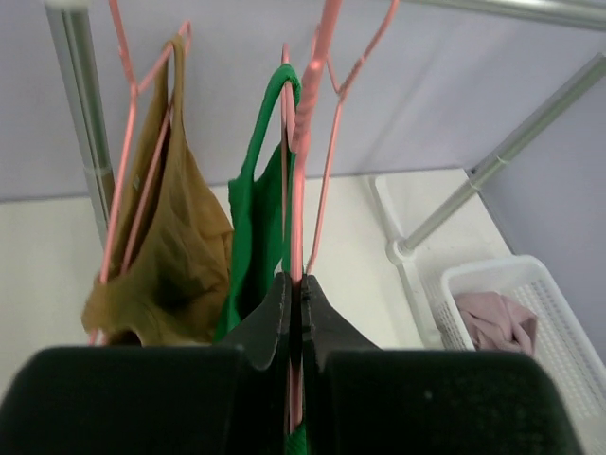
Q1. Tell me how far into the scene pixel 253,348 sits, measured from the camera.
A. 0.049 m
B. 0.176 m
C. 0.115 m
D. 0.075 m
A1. D

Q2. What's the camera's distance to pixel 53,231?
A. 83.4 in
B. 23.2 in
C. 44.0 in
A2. B

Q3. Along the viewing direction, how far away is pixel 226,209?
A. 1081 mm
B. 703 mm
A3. B

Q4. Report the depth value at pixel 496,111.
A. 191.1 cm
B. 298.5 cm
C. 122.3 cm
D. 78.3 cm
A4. D

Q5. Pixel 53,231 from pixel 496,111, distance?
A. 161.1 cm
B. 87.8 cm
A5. B

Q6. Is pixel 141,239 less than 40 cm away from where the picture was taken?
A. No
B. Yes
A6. B

